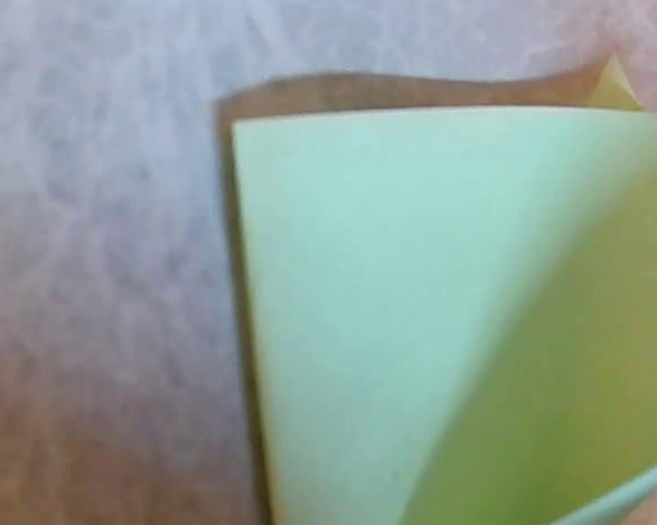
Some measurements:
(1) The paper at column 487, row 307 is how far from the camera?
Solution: 9.3 centimeters
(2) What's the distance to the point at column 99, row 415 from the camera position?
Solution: 6.1 centimeters
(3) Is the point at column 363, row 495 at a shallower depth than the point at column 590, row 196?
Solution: yes
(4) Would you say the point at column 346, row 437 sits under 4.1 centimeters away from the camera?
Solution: no
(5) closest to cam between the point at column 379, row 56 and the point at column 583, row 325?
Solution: the point at column 379, row 56
